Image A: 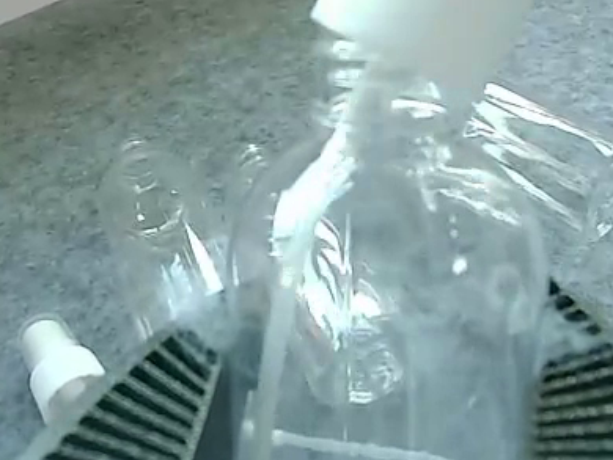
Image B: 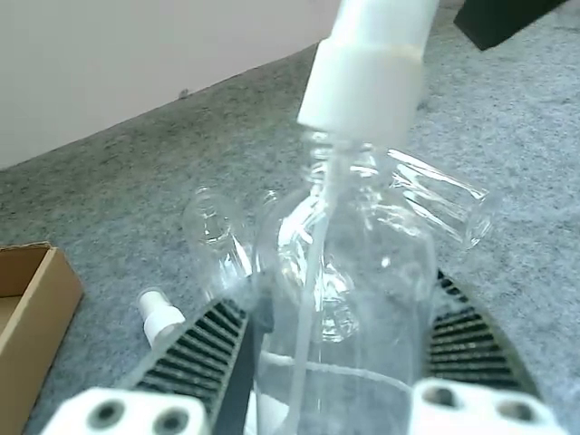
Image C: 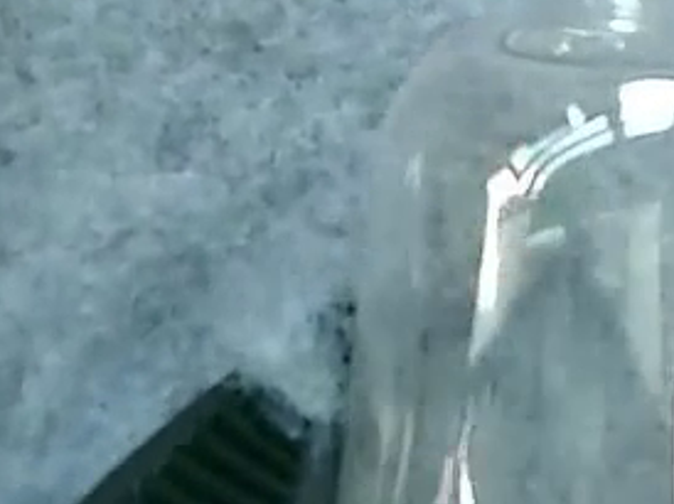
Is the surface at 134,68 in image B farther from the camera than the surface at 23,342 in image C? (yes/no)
yes
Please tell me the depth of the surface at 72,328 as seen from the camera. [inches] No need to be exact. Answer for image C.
around 5 inches
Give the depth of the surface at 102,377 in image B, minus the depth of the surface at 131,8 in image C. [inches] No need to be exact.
4 inches
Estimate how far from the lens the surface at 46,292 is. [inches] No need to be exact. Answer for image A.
around 11 inches
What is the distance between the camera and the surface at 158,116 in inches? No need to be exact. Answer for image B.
around 17 inches
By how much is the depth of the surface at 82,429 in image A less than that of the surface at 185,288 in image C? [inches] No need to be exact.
1 inch
